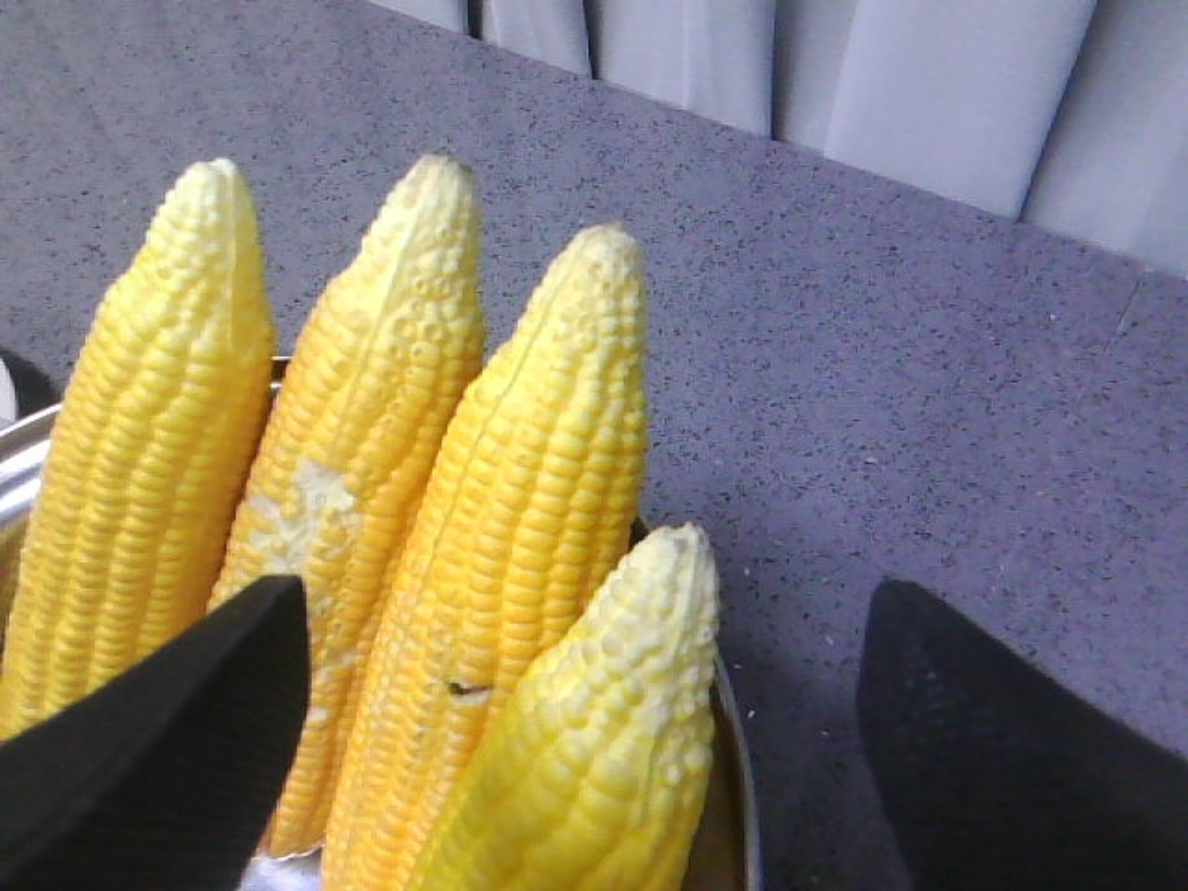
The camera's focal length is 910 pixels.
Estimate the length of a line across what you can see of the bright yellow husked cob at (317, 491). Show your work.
Physical size ~ 3.9 cm
Endpoints: (253, 470), (411, 523)
Apparent size = sqrt((411 - 253)**2 + (523 - 470)**2) = 167 px
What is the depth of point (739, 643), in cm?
32.6
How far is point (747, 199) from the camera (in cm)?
46.2
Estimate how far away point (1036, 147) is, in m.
0.406
